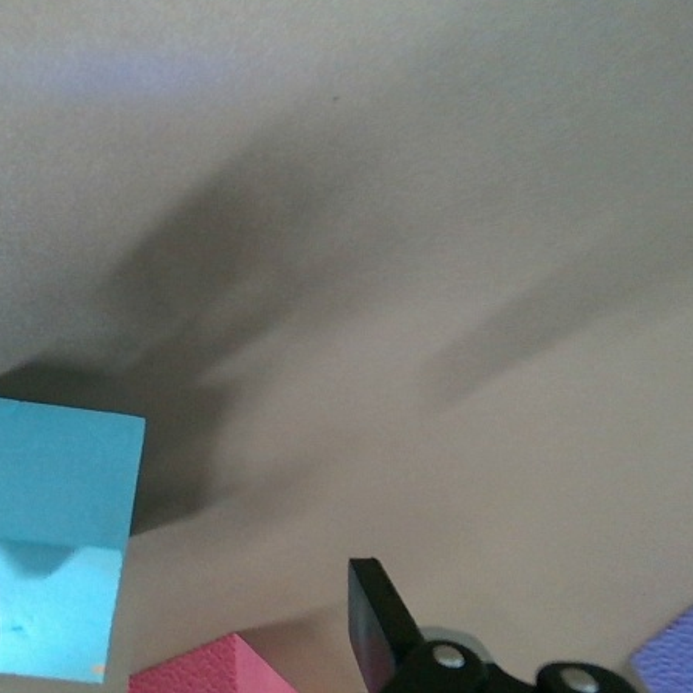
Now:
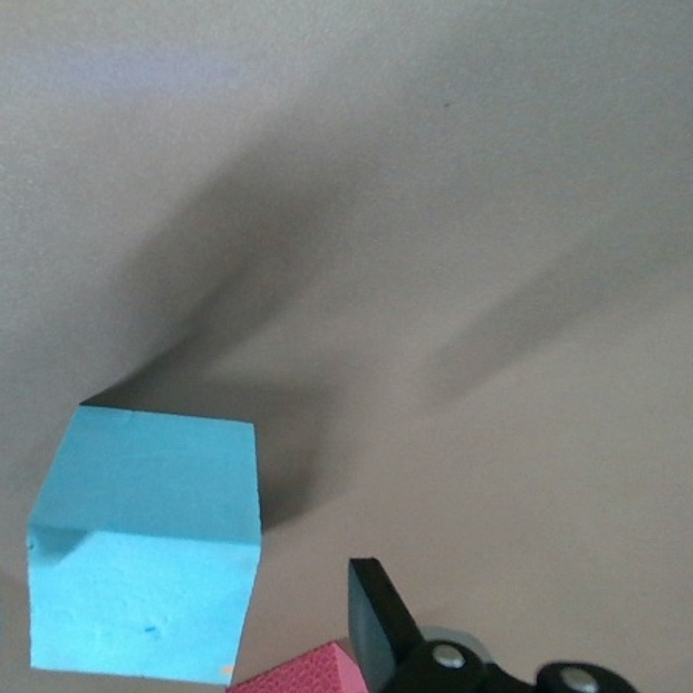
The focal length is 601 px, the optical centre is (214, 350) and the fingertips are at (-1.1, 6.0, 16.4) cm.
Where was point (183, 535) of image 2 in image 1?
[45, 535]
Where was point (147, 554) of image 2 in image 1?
[7, 555]
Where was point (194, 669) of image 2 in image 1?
[64, 667]
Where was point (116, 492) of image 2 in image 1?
out of view
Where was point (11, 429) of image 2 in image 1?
out of view
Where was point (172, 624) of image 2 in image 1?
[38, 623]
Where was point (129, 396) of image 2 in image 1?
[22, 385]
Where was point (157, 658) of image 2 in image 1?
[25, 656]
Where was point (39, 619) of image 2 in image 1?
out of view
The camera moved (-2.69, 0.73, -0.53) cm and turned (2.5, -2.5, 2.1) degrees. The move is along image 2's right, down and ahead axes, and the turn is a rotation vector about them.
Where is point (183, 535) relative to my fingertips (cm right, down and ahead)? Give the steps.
Same point in image 1: (45, 535)
Lens distortion: small
Corrected for the turn = (45, 535) rotated by (-2.5, 2.5, -2.1) degrees = (78, 568)
Shift in x = 78 - 183 = -105 px
Pixels from centre = 78 - 214 = -136 px
Depth = (focal length * move right - pixels from centre * move ahead) / shift = (601 * (-2.69) - (-136) * (-0.53)) / (-105) = (-1616.69 - 72.08) / (-105) = -1688.77 / (-105) = 16.1 cm
Right of the camera = (x - centre x) * depth / focal length = (183 - 214) * 16.1 / 601 = -0.8 cm
Down from the camera = (y - centre y) * depth / focal length = (535 - 350) * 16.1 / 601 = 5.0 cm
From the fingertips = (right, down, depth) - fingertips = (-0.8, 5.0, 16.1) - (-1.1, 6.0, 16.4) = (0.3, -1.0, -0.3) cm
Between the fingers? maybe
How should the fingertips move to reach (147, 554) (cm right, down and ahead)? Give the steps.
Same point in image 1: (7, 555)
Lens distortion: small
Corrected for the turn = (7, 555) rotated by (-2.5, 2.5, -2.1) degrees = (41, 589)
Shift in x = 41 - 147 = -106 px
Pixels from centre = 41 - 214 = -173 px
Depth = (focal length * move right - pixels from centre * move ahead) / shift = (601 * (-2.69) - (-173) * (-0.53)) / (-106) = (-1616.69 - 91.69) / (-106) = -1708.38 / (-106) = 16.1 cm
Right of the camera = (x - centre x) * depth / focal length = (147 - 214) * 16.1 / 601 = -1.8 cm
Down from the camera = (y - centre y) * depth / focal length = (554 - 350) * 16.1 / 601 = 5.5 cm
From the fingertips = (right, down, depth) - fingertips = (-1.8, 5.5, 16.1) - (-1.1, 6.0, 16.4) = (-0.7, -0.5, -0.3) cm
Between the fingers? yes
